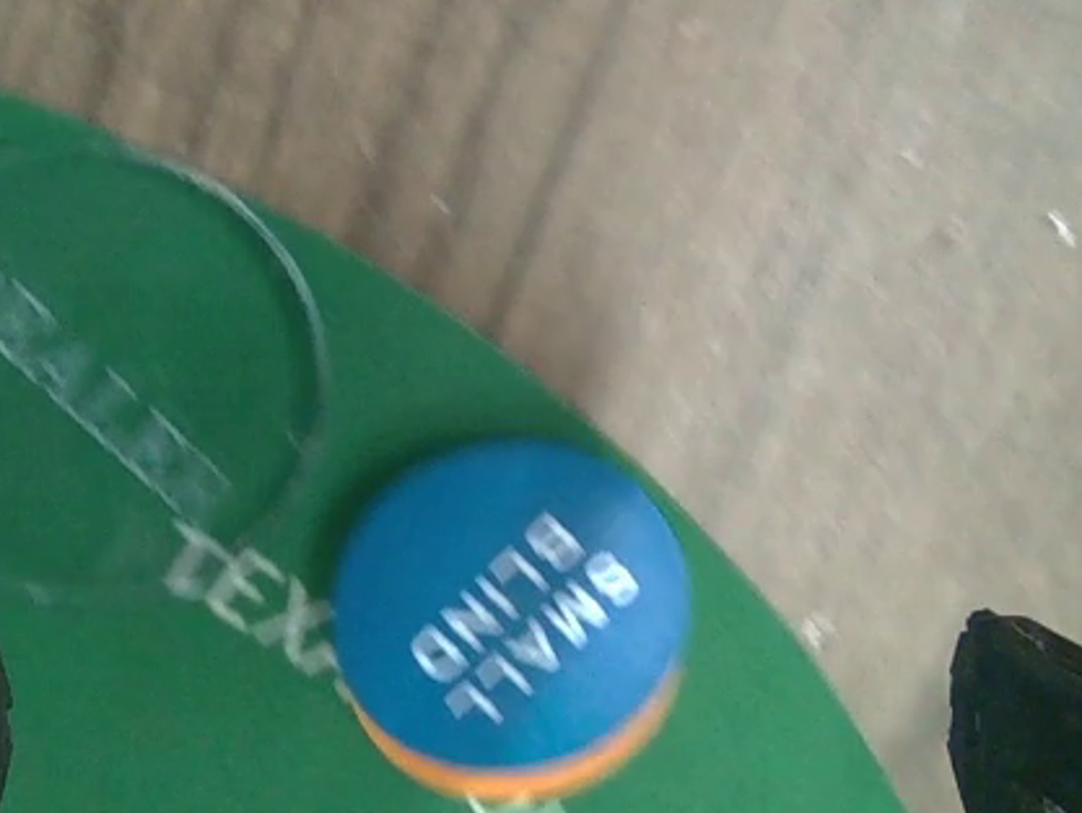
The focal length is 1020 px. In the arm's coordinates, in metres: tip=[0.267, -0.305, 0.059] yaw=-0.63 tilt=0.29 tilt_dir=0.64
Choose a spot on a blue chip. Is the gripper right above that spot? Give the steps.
Blue chip: at (509, 585)
Where the gripper would land: (451, 518)
Gap right in the image ≈ 0.007 m
Gap up in the image ≈ -0.008 m
Image right, in the arm's axes = (cos(yaw), sin(yaw)) = (cos(-0.63), sin(-0.63)) = (0.808, -0.589)
Image up, in the arm's axes = (-sin(yaw), cos(yaw)) = (0.589, 0.808)
Move = gap right × image right + gap up × image up = 0.007 × (0.808, -0.589) + (-0.008) × (0.589, 0.808) = (0.001, -0.011) m
New position = tip + move = (0.267, -0.305) + (0.001, -0.011) = (0.268, -0.316) m
Length of the move = √(0.001² + (-0.011)²) = 0.011 m
Lined up (within 0.02 m)? 0.011 < 0.02, so yes
